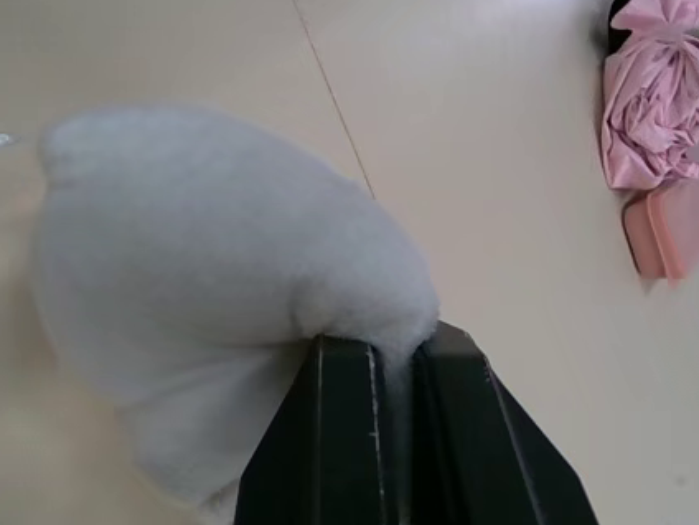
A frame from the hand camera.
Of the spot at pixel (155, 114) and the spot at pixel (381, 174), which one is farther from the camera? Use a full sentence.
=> Seen from the camera, of the spot at pixel (381, 174) and the spot at pixel (155, 114) the further one is the spot at pixel (381, 174).
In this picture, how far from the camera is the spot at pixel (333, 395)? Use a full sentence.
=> The spot at pixel (333, 395) lies at roughly 0.072 m from the camera.
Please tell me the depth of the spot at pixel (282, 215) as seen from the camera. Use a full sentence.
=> The camera is separated from the spot at pixel (282, 215) by 0.085 m.
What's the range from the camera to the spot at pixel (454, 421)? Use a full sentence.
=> As far as I can tell, the spot at pixel (454, 421) is 0.069 m from the camera.
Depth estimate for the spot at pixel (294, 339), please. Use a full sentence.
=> The picture puts the spot at pixel (294, 339) at a depth of 0.090 m.
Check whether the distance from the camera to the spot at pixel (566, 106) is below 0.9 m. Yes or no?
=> yes
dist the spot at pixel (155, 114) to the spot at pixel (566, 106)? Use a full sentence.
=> The Euclidean distance from the spot at pixel (155, 114) to the spot at pixel (566, 106) measures 0.339 m.
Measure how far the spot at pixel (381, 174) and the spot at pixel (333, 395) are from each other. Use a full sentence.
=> A straight line from the spot at pixel (381, 174) to the spot at pixel (333, 395) would be 0.157 m long.
